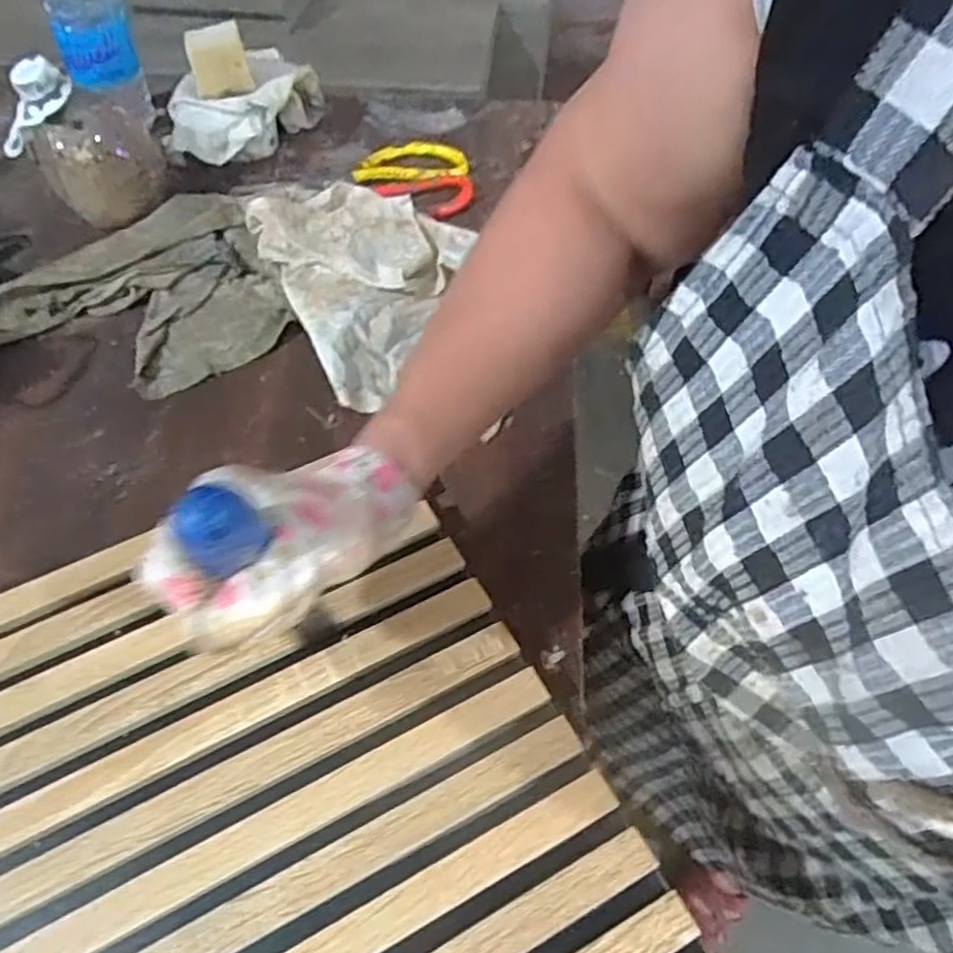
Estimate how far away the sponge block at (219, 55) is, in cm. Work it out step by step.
Edge pixels: (209, 25), (227, 98)
Physical size ≈ 6.6 cm
Size in the image = √((227 − 209)² + (98 − 25)²) = 75 px
Focal length ≈ 720 px
Depth = focal length × physical size / size in the image = 720 × 6.6 / 75 = 63.4 cm
